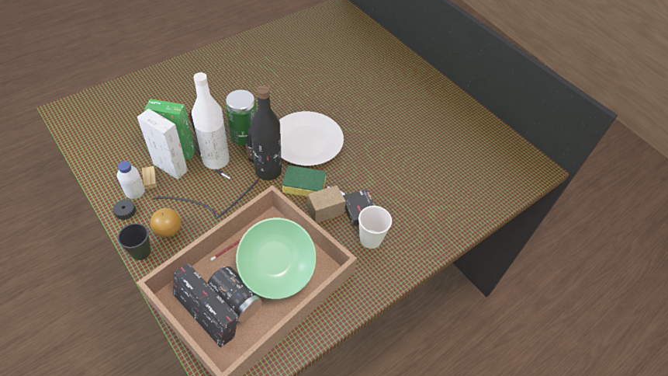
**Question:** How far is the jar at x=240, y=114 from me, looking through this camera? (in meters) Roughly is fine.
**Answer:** 1.4

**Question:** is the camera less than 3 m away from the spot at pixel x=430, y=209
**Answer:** yes

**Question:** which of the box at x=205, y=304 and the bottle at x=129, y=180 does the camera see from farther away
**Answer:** bottle

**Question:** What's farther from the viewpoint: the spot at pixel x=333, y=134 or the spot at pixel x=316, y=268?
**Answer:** spot at pixel x=333, y=134

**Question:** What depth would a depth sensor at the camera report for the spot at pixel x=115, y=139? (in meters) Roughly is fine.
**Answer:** 1.4

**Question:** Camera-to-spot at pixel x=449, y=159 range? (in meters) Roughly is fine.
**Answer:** 1.5

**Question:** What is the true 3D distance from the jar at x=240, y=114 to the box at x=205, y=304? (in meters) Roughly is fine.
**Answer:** 0.5

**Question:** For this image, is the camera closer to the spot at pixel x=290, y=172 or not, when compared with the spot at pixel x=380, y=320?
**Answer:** yes

